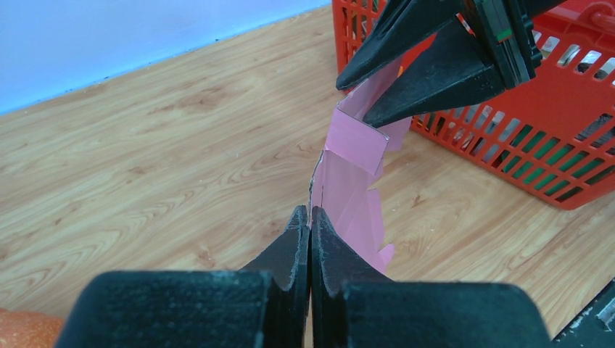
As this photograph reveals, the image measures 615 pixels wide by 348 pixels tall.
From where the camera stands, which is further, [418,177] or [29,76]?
[29,76]

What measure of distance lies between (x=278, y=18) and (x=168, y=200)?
49.2 cm

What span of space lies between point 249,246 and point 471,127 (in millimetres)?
323

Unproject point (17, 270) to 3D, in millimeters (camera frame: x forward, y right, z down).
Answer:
(371, -353, 112)

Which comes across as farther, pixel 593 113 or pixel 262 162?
pixel 262 162

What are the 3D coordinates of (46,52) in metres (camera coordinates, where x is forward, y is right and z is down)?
(0.520, -0.448, -0.209)

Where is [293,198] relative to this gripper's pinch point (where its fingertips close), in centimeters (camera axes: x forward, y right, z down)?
(27.9, -2.6, 1.1)

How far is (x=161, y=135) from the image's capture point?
0.493 meters

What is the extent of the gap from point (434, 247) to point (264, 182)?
0.785 ft

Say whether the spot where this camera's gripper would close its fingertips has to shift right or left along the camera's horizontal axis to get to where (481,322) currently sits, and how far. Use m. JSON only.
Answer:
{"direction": "right", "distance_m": 0.018}

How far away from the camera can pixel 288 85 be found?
562 millimetres

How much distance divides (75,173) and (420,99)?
49.2 centimetres

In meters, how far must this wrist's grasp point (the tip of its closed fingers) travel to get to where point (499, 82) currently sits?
0.129

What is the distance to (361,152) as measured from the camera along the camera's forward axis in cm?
15.1

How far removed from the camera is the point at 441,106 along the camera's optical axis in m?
0.186

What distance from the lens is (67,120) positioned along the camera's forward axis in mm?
513

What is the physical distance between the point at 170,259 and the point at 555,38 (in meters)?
0.460

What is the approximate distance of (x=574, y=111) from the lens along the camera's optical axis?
12.16 inches

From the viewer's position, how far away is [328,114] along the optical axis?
51.9 centimetres

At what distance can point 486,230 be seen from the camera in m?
0.399

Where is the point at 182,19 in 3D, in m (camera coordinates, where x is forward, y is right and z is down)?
(0.601, -0.253, -0.306)

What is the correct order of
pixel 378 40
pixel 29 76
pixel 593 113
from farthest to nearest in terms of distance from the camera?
pixel 29 76, pixel 593 113, pixel 378 40

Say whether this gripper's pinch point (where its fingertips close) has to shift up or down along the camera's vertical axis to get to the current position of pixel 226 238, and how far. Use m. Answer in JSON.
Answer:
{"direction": "down", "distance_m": 0.059}

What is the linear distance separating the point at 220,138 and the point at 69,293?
27.3 centimetres

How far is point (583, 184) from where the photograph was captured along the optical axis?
357 millimetres

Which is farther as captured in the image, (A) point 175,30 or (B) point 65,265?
(A) point 175,30

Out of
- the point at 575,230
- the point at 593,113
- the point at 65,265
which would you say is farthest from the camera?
the point at 575,230
